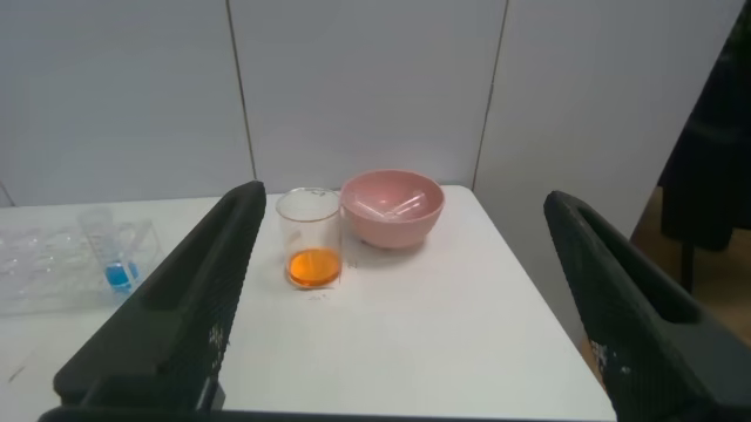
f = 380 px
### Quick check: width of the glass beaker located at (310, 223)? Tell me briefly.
It measures about 2.6 inches.

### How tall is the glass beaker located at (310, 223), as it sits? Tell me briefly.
Its top is 4.1 inches up.

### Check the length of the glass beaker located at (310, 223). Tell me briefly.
5.0 inches end to end.

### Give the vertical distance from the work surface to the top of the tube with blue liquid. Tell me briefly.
Its top is 4.6 inches up.

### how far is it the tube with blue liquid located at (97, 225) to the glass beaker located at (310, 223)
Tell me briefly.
The distance is about 8.8 inches.

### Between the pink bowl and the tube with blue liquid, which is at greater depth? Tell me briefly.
Farther: the pink bowl

